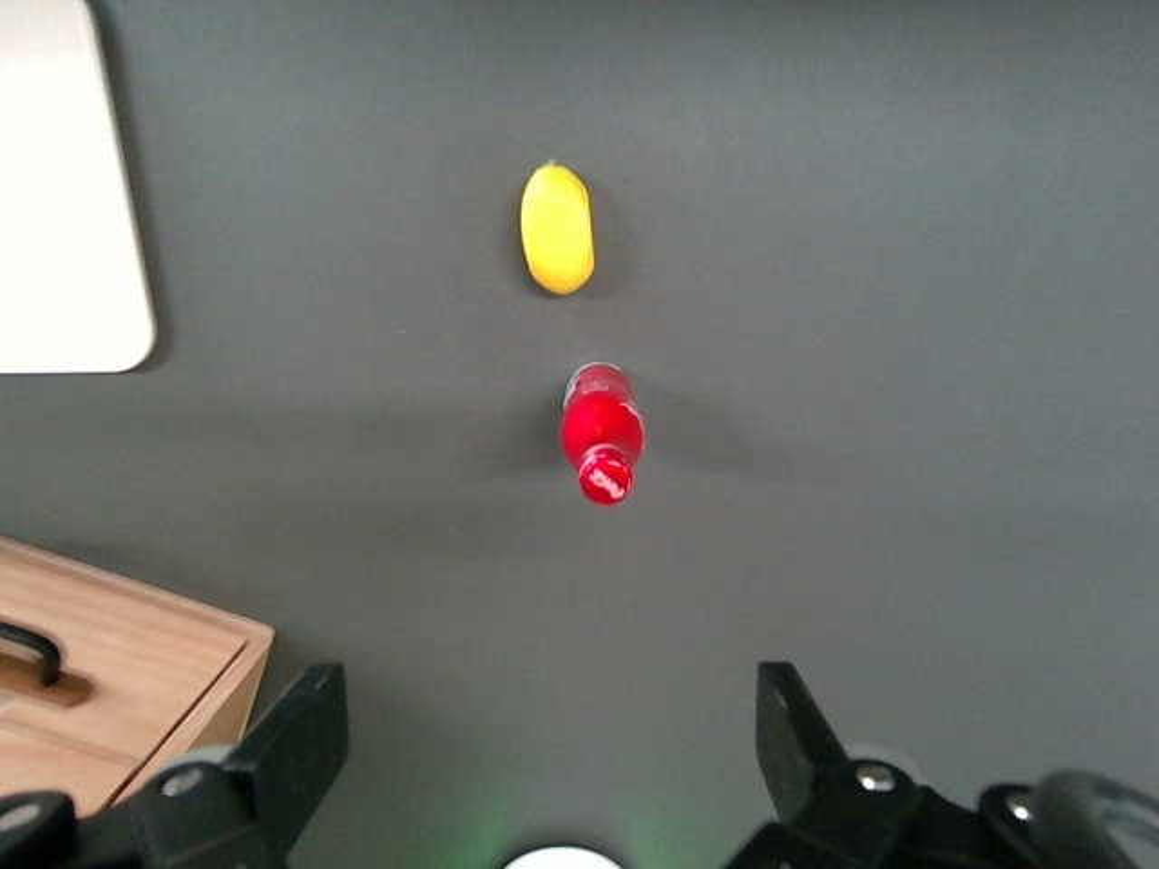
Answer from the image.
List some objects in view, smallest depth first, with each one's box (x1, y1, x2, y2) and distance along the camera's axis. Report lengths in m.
- red bottle: [561, 362, 645, 505]; 0.390 m
- yellow mango: [522, 161, 594, 295]; 0.446 m
- wooden drawer box: [0, 538, 273, 815]; 0.488 m
- white tray: [0, 0, 156, 373]; 0.498 m

